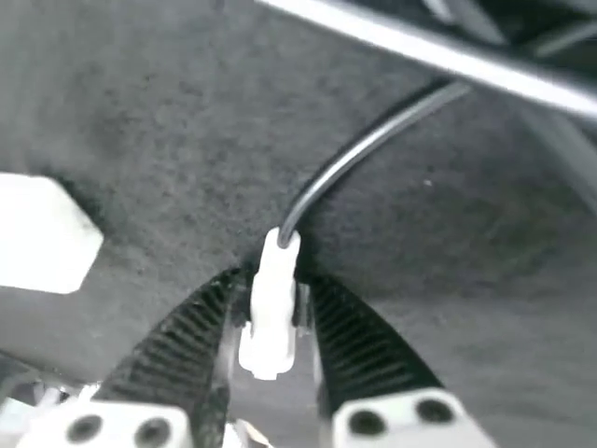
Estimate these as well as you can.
Operator: Give an estimate of the distance between the spot at pixel 585,239 and the white plug at 271,322. Answer in cm.
Robot: 7.7
Operator: I'd like the distance from the camera to the spot at pixel 577,157. Answer in cm.
Robot: 7.2
Operator: Looking at this photo, what's the depth of the white plug at 271,322? Answer in cm.
Robot: 11.8
Operator: From the camera, how far is the spot at pixel 559,234? Answer in cm.
Robot: 8.8
